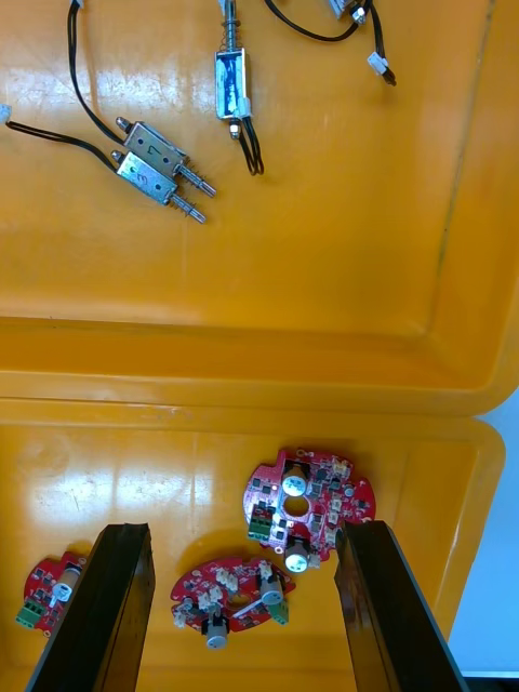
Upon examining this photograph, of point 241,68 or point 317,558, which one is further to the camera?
point 317,558

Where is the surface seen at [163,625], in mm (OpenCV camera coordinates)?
(-70, 236, 343)

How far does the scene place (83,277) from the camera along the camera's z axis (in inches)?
9.86

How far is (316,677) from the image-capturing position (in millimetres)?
362

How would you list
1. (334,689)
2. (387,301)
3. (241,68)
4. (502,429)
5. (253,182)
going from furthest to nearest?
(334,689) → (502,429) → (387,301) → (253,182) → (241,68)

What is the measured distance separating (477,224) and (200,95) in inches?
6.27

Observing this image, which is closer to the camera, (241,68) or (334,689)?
(241,68)

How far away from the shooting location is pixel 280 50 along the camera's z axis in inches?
8.44

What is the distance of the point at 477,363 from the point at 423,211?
0.300ft

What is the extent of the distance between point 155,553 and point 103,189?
25.8 cm

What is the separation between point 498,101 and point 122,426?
0.802ft

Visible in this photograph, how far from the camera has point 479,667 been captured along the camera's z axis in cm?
37.1

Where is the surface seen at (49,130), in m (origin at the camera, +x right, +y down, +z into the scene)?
(-0.107, -0.109, 0.224)

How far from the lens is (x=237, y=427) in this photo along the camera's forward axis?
213 mm

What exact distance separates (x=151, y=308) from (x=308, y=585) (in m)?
0.25

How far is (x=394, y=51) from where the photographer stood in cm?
21.6

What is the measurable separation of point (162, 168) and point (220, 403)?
124 mm

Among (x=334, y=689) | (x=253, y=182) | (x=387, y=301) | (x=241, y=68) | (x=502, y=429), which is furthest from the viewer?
(x=334, y=689)

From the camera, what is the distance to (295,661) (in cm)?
36.1

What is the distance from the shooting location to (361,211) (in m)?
0.24

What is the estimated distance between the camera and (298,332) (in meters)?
0.26

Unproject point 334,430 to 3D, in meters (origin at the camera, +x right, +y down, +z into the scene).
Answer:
(0.043, 0.048, 0.214)

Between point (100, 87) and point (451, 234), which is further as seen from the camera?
point (451, 234)
